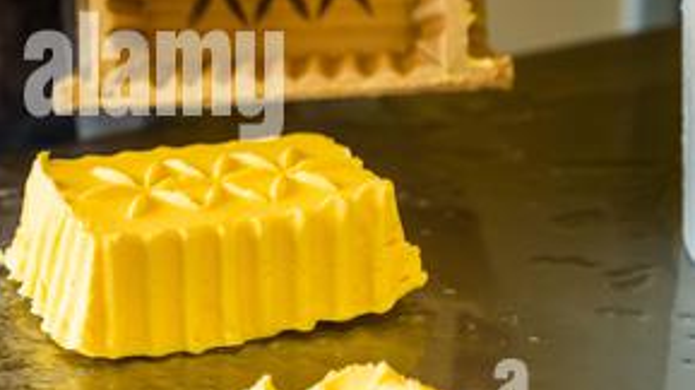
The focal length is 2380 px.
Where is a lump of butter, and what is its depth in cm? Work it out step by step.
Location: (208, 246)
Endpoints: (1, 256), (400, 232)
Apparent span = sqrt((400 - 1)^2 + (256 - 232)^2) = 400 px
Physical span: about 14.9 cm
Distance = focal length * physical span / apparent span = 2380 * 14.9 / 400 = 88.7 cm
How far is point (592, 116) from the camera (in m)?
1.137
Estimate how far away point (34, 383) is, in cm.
85.5
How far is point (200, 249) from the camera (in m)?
0.873
